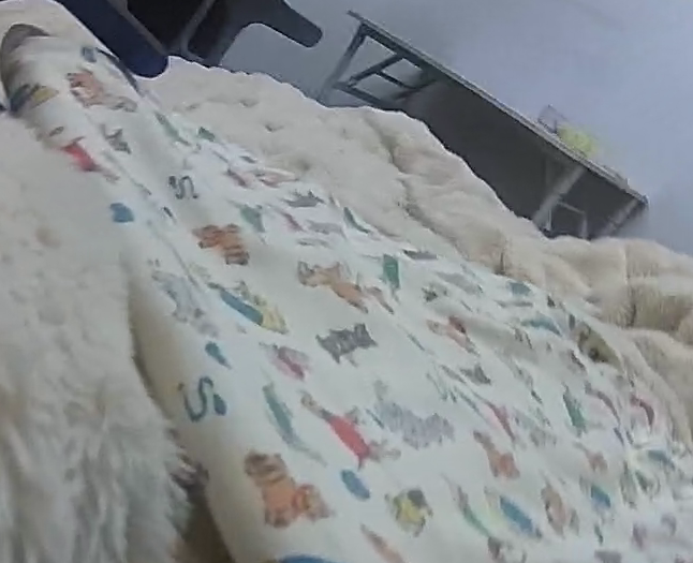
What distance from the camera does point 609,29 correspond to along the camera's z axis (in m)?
2.308

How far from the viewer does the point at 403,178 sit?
1.129 m

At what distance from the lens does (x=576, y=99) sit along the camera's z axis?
2339 millimetres

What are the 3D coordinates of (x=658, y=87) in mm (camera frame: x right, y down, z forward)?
(887, -601, 2169)

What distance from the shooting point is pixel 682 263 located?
1.038m

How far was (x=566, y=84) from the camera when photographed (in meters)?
2.372

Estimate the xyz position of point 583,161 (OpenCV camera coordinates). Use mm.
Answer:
(570, -310, 1890)

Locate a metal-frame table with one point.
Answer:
(476, 123)

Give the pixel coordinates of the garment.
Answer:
(369,413)

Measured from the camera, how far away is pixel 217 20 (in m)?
2.020

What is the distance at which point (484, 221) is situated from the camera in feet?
3.383

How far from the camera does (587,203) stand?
2045 millimetres
